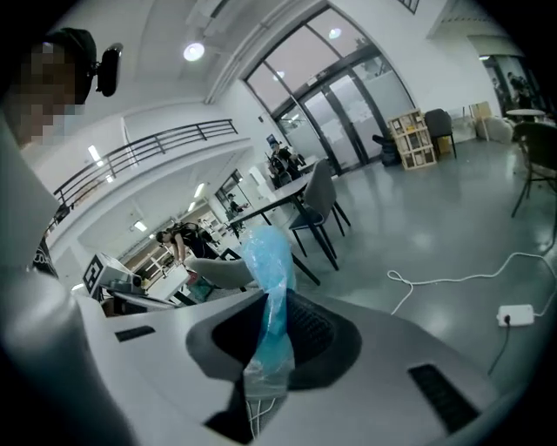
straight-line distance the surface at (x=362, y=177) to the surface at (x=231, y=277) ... 3.0 m
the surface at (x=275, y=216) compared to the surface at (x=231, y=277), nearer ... The surface at (x=231, y=277)
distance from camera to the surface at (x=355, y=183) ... 2.4 m
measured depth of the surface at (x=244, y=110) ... 3.4 m
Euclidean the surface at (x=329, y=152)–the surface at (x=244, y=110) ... 3.0 m
